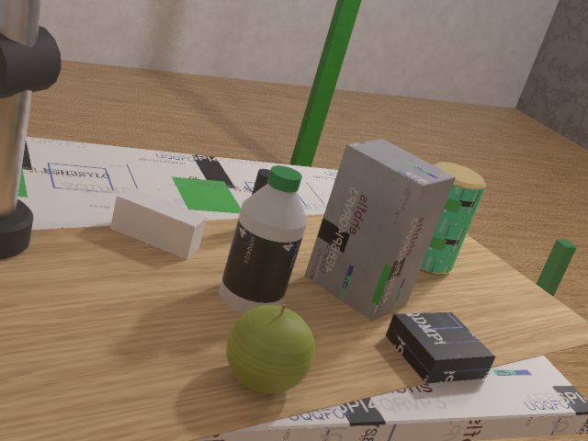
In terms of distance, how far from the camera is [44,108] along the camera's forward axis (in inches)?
108.22

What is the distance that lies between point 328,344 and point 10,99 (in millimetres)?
361

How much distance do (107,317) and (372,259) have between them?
269 millimetres

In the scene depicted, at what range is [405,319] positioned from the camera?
79.8cm

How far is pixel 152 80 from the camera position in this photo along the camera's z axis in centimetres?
333.4

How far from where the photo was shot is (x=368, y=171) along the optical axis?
31.59 inches

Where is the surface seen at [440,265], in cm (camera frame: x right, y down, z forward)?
(17.3, 5.3, 95.9)

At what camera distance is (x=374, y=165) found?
797 millimetres

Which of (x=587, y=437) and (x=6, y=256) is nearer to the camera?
(x=6, y=256)

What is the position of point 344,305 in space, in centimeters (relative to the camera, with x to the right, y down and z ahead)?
(5.2, 8.8, 84.5)

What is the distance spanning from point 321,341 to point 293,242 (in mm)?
100

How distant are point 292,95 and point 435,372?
3.023 meters

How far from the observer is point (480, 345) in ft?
2.595

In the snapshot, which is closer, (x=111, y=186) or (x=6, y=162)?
(x=6, y=162)

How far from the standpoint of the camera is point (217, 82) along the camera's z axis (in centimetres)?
355.2

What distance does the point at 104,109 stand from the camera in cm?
289.1
